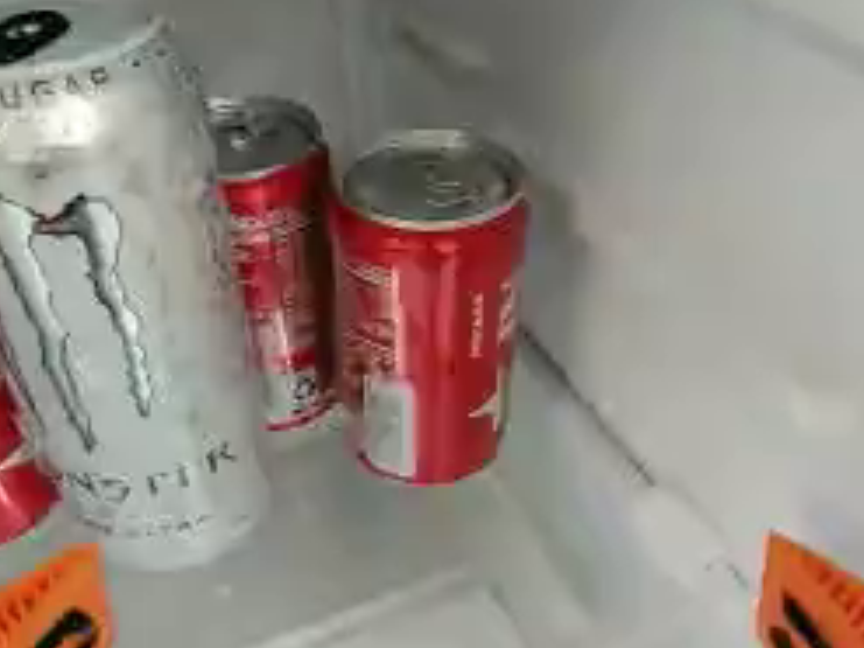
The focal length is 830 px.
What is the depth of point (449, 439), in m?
0.266
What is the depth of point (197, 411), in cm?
22.2
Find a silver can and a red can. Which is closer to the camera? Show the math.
Silver can: pixel (54, 110), depth ≈ 16.5 cm
Red can: pixel (435, 208), depth ≈ 22.5 cm
Compare the depths: 16.5 < 22.5
Closer to the camera: silver can
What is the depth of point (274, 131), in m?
0.264
